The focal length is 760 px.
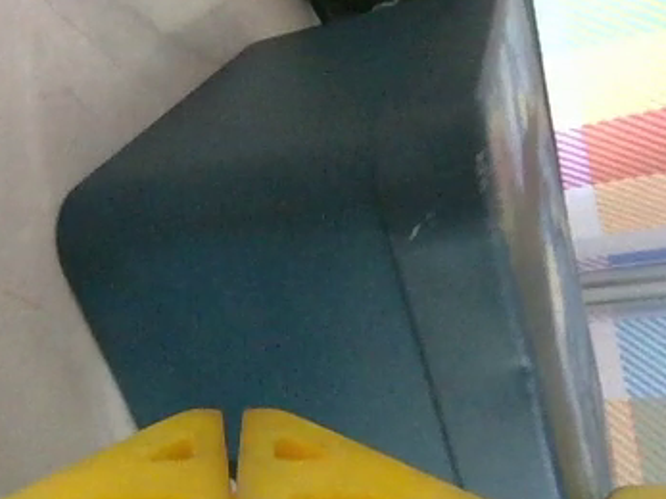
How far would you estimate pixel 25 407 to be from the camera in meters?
0.12

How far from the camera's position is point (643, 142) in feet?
2.33

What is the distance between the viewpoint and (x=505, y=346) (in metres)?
0.12

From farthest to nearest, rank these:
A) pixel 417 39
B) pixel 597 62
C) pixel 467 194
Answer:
pixel 597 62 → pixel 417 39 → pixel 467 194

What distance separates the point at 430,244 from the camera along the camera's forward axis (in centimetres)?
11.1

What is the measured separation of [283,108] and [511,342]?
0.192 feet

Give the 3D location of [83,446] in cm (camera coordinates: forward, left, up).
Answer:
(12.9, 4.3, -3.4)

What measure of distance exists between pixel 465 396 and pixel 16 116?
0.284ft

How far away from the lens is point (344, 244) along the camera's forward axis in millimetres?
113

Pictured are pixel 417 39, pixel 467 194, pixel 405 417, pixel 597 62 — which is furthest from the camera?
pixel 597 62

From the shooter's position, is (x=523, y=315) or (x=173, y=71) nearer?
(x=523, y=315)

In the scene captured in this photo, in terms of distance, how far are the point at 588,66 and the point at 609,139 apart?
9.6 centimetres

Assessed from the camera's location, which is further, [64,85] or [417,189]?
[64,85]

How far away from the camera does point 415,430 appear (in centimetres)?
13.2

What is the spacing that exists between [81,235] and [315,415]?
0.05 m

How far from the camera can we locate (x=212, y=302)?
4.87 inches

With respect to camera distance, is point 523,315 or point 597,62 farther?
point 597,62

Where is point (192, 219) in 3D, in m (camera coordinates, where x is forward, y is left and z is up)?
(0.118, 0.022, 0.005)

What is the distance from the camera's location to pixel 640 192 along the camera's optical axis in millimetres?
768

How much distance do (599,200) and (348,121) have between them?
27.81 inches

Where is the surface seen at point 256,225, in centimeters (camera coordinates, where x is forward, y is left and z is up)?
(11.5, 1.2, 0.4)

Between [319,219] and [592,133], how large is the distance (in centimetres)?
64.0

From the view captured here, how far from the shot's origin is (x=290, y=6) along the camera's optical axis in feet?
0.85
